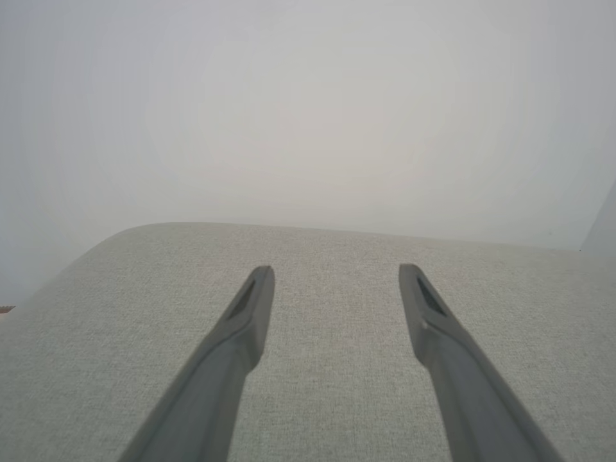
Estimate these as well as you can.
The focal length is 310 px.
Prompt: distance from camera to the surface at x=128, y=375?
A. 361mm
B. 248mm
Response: B.

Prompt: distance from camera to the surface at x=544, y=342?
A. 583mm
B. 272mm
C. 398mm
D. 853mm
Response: B.

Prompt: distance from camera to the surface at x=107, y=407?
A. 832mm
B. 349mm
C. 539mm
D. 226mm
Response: D.

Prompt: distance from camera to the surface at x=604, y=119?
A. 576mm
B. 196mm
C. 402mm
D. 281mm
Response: A.

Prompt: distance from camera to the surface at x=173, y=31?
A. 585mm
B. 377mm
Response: A.

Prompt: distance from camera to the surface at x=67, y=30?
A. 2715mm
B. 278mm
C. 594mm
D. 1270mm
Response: C.

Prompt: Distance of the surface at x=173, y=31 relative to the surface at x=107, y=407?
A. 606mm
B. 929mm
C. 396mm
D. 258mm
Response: A.

